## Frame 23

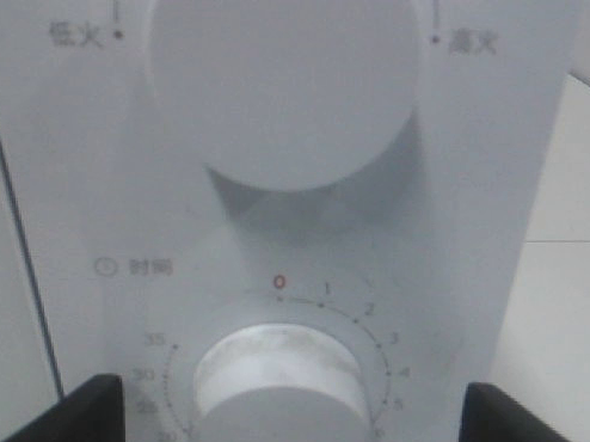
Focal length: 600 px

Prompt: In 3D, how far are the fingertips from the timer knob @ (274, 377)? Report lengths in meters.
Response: roughly 0.017m

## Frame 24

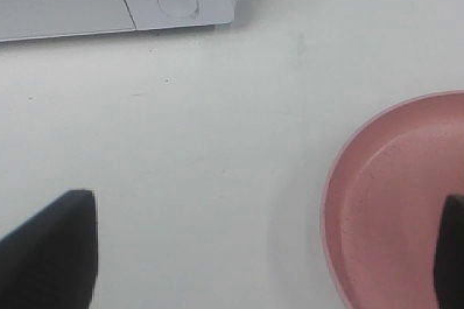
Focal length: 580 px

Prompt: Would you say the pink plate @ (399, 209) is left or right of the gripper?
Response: For the pink plate @ (399, 209), it's right.

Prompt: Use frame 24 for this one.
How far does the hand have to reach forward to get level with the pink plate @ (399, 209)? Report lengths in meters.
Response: Roughly 0.231m ahead of the tips.

